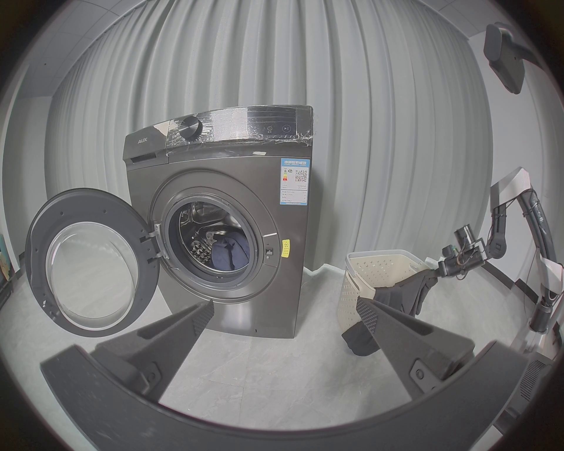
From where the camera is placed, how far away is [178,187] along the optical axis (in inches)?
14.93

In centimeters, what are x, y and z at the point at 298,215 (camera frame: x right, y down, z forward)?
(4.1, -2.2, 38.4)

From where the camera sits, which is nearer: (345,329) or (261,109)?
(261,109)

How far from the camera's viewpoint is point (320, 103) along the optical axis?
0.717 metres

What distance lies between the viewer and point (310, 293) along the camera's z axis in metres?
0.879

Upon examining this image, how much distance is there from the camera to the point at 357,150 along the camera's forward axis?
2.656ft

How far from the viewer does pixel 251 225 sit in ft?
1.345

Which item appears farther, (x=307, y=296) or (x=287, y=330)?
(x=307, y=296)

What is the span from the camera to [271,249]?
1.401 feet

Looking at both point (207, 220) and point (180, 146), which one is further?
point (207, 220)

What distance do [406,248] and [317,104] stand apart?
123.6 centimetres

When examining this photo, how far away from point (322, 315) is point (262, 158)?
0.778 m

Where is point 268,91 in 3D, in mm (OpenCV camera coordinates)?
(-78, -771, 708)

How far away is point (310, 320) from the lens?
27.25 inches

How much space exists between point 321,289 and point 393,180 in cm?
88.3

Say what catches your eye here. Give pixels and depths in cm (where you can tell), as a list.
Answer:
- blue cloth [232, 249]: 68.8 cm
- drum [212, 241]

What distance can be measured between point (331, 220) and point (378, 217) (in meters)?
0.327

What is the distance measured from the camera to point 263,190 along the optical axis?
36.5cm
